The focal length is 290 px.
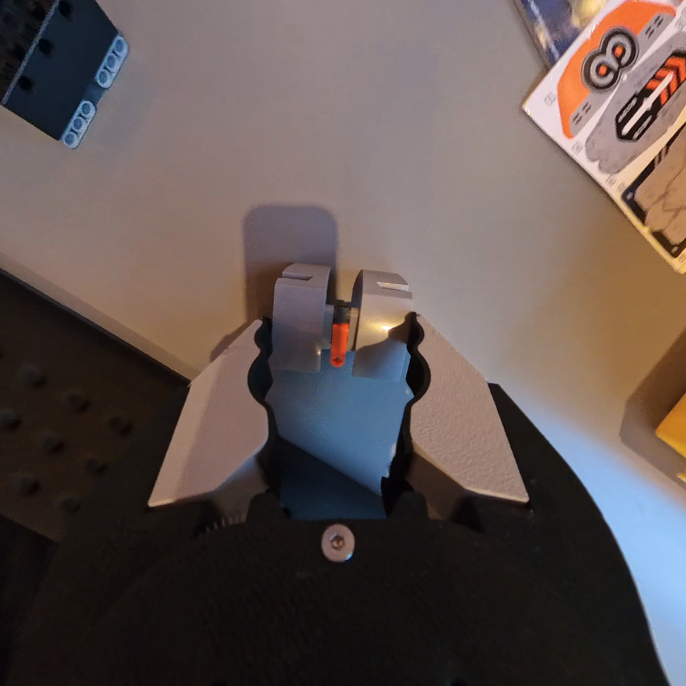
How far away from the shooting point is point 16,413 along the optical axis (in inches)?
5.21

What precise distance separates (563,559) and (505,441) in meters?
0.03

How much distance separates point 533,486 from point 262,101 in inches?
7.49

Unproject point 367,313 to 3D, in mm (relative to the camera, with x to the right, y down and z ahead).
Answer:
(11, -14, 132)

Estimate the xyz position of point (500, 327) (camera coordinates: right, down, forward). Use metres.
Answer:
(0.089, -0.009, 0.163)

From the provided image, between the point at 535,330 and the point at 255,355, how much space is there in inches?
6.06

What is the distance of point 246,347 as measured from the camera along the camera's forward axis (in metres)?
0.11

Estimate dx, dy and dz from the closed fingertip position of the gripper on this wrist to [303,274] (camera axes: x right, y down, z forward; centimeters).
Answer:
(-1.8, -2.0, -1.3)

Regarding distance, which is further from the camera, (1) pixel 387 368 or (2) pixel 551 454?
(1) pixel 387 368

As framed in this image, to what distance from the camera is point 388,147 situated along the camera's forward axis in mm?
149

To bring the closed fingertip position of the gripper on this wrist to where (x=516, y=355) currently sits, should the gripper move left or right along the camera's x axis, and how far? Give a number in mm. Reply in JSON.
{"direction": "right", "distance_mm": 101}

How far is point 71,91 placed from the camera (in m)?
0.13

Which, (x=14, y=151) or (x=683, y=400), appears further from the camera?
(x=683, y=400)

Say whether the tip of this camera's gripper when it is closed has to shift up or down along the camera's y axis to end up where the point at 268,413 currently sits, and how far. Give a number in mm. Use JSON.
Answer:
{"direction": "down", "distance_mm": 33}

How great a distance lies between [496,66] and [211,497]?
222 millimetres

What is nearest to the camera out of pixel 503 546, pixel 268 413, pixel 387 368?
pixel 503 546

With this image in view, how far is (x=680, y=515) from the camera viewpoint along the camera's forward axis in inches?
7.15

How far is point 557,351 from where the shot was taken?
0.17 meters

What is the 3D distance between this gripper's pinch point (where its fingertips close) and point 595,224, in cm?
15.0

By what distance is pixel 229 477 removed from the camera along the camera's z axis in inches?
2.54

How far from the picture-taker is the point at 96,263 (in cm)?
14.8

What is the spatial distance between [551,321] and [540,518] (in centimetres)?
14.1

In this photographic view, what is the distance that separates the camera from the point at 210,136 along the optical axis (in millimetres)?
144

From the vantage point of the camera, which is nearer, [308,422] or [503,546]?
[503,546]

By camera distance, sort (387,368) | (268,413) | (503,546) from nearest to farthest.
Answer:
(503,546), (268,413), (387,368)

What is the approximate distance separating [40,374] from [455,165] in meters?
0.23

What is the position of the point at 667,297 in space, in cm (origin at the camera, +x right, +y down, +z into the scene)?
(18.6, -2.6, 16.5)
